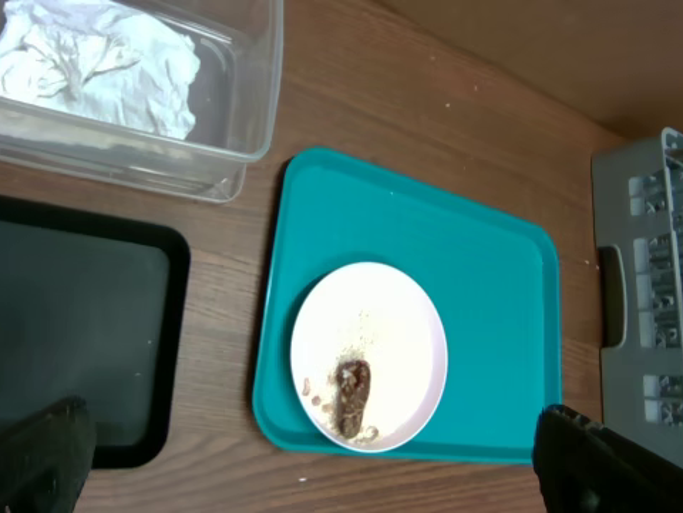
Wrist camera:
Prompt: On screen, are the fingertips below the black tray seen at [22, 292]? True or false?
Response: True

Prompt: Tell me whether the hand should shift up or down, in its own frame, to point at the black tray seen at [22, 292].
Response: Down

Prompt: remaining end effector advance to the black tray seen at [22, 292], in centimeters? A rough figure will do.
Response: Approx. 24 centimeters

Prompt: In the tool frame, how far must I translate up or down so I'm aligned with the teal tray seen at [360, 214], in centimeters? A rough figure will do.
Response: Down: 11 centimeters

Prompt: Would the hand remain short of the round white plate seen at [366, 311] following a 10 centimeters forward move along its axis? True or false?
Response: True

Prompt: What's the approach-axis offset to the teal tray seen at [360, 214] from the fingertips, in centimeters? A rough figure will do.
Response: Approx. 41 centimeters

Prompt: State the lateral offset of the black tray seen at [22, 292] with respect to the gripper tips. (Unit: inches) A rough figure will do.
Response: Left: 9 inches

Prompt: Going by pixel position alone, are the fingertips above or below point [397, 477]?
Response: Above

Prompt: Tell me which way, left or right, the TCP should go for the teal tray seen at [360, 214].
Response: Right

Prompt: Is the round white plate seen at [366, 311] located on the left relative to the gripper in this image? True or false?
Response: False

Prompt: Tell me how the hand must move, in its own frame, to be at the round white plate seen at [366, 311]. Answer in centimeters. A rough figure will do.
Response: Right: 5 centimeters, down: 19 centimeters and forward: 34 centimeters

